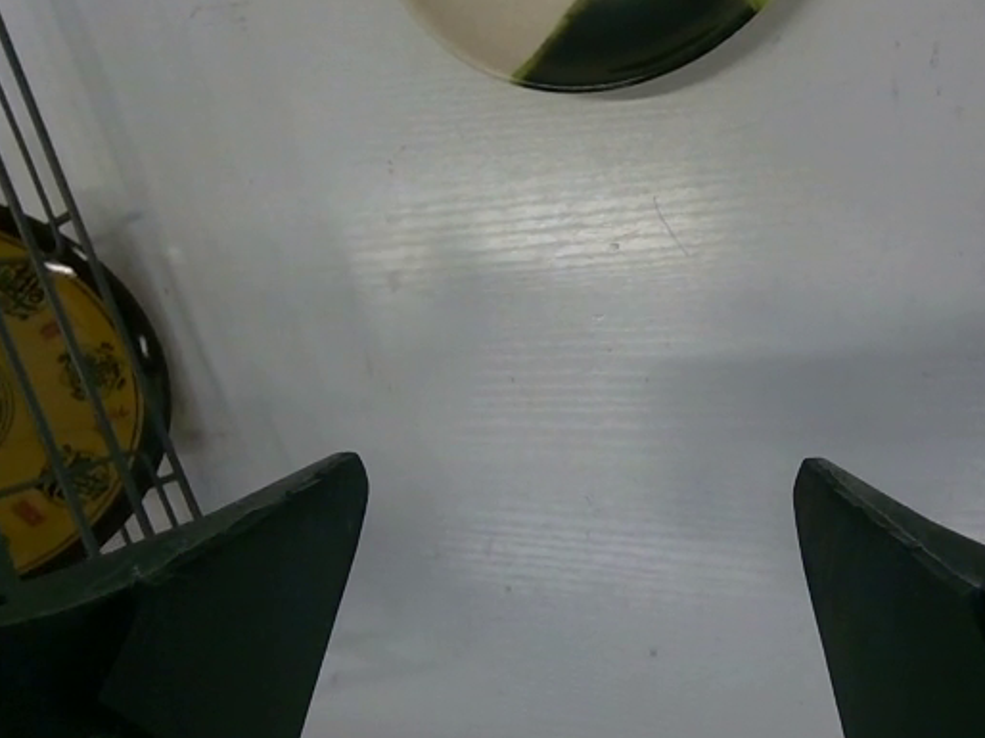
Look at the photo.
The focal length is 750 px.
- How far is the yellow-patterned plate @ column 33, row 516 from the end of the gripper fingers? Tell me briefly.
- About 9.3in straight-line.
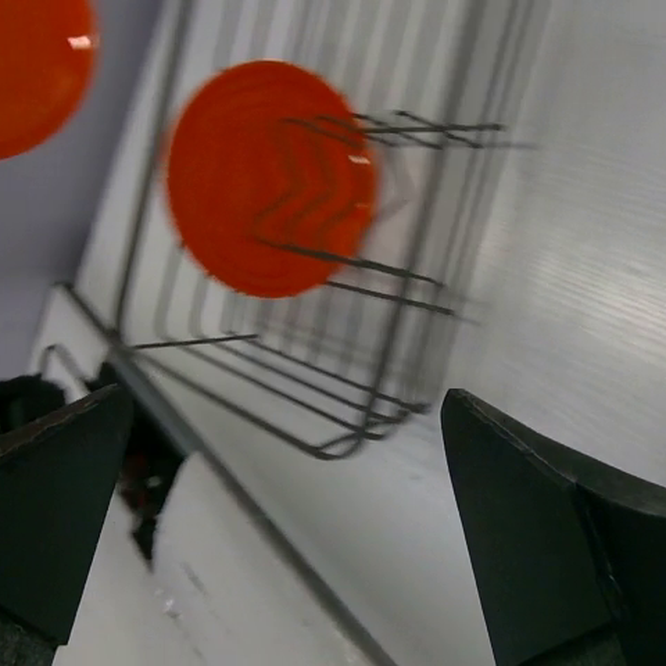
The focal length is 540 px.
- How far is the orange plate @ column 257, row 183 from the end of the gripper fingers? Tell me briefly.
- About 9.4in straight-line.
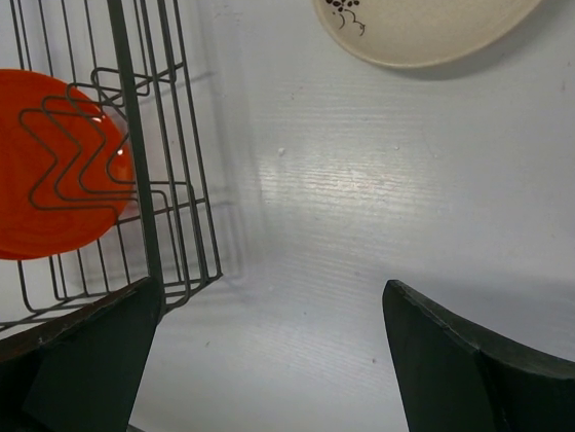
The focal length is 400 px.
- How far is the orange plate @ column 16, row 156 from the end of the gripper fingers? Tell me briefly.
- About 11.2in straight-line.
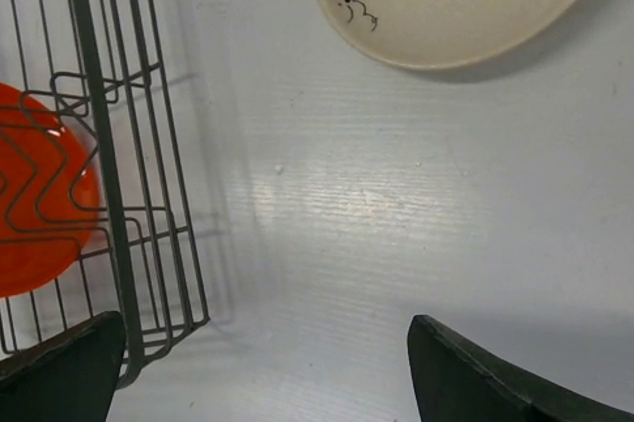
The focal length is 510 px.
- How far is the dish rack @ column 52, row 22 from the end of the gripper fingers? Tell me briefly.
- About 14.7in straight-line.
